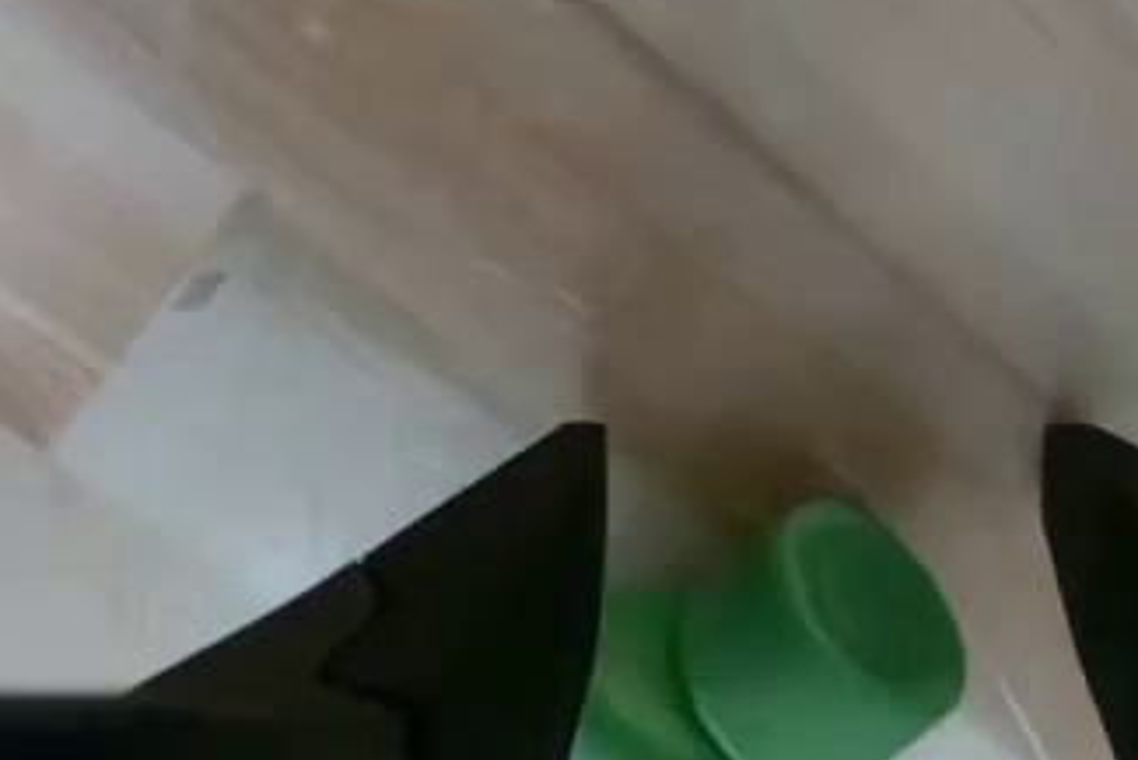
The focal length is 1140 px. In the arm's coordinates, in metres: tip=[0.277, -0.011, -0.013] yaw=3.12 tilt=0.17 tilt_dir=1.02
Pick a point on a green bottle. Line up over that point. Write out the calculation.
Green bottle: pixel (779, 674)
Going straight down, the gripper lands at: (834, 469)
Error right in the image ≈ -0.004 m
Error up in the image ≈ -0.008 m
Image right, in the arm's axes = (cos(yaw), sin(yaw)) = (cos(3.12), sin(3.12)) = (-1.000, 0.022)
Image up, in the arm's axes = (-sin(yaw), cos(yaw)) = (-0.022, -1.000)
Move = error right * image right + error up * image up = -0.004 * (-1.000, 0.022) + (-0.008) * (-0.022, -1.000) = (0.004, 0.008) m
New position = tip + move = (0.277, -0.011) + (0.004, 0.008) = (0.281, -0.003) m
Length of the move = sqrt(0.004^2 + 0.008^2) = 0.009 m
Lined up already (within 0.02 m)? 0.009 < 0.02, so yes
